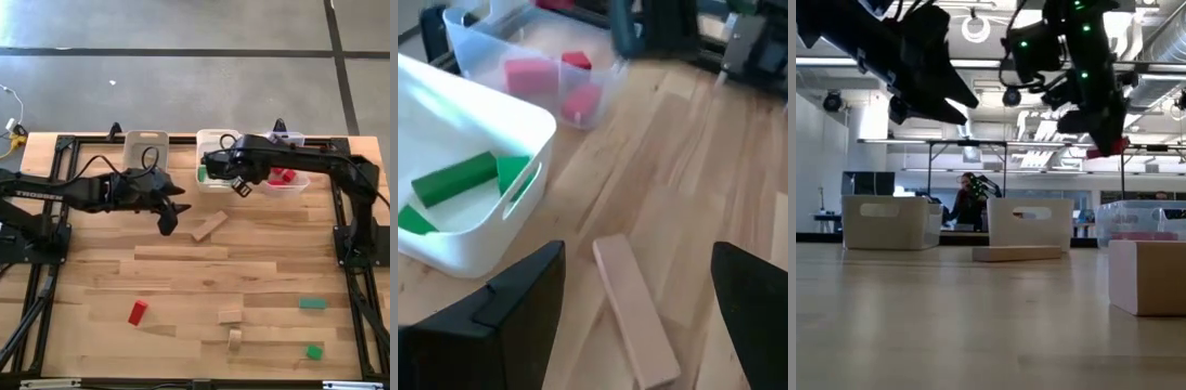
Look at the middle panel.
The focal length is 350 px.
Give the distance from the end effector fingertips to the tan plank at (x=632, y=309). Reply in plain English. The tan plank at (x=632, y=309) is located 17.5cm from the end effector's fingertips.
